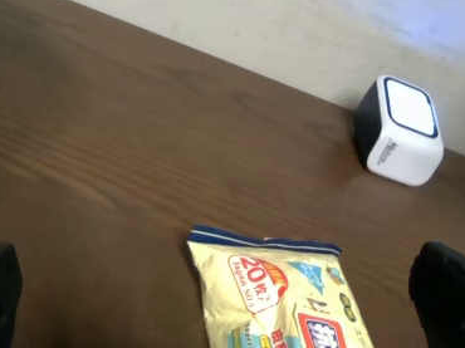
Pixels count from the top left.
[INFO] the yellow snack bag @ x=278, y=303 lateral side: right
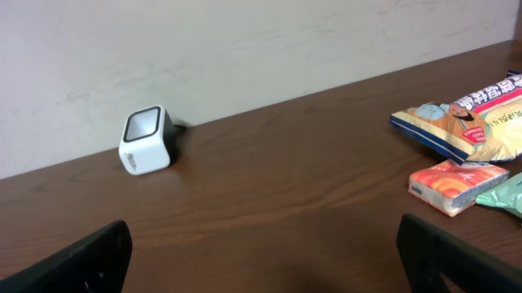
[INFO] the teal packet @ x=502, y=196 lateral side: right
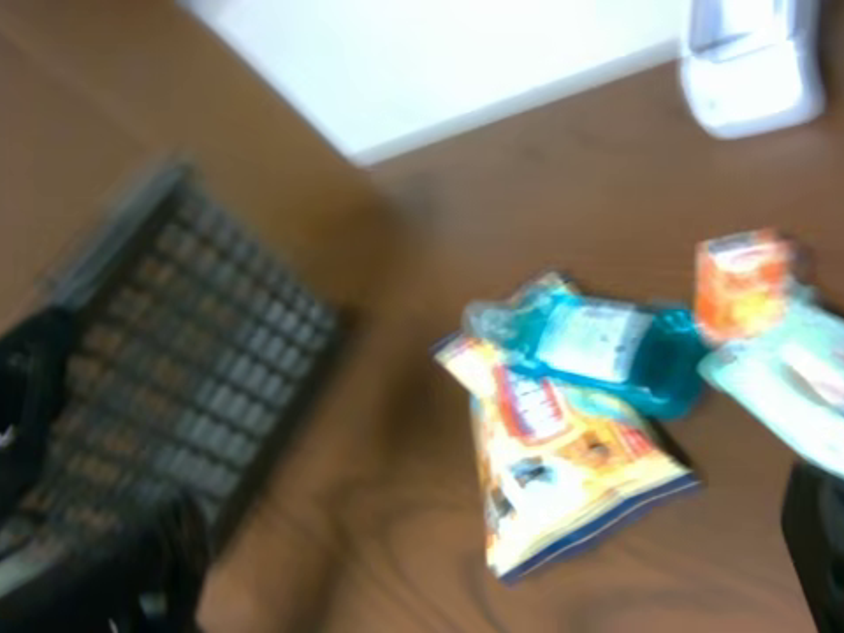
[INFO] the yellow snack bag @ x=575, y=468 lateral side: right
